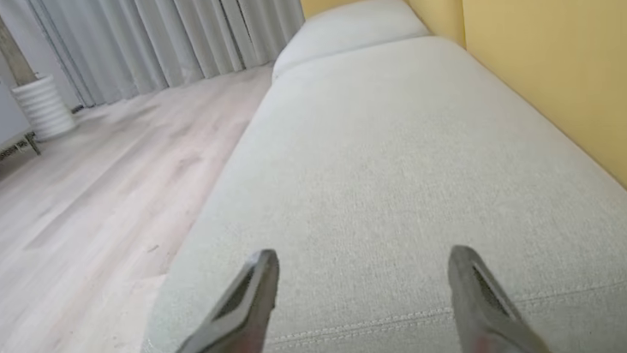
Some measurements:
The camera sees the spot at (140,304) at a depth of 1.069 meters.
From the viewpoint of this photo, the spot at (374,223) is 0.452 meters away.
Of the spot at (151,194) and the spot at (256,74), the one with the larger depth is the spot at (256,74).
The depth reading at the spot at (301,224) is 0.489 meters.
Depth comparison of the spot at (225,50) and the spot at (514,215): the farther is the spot at (225,50).
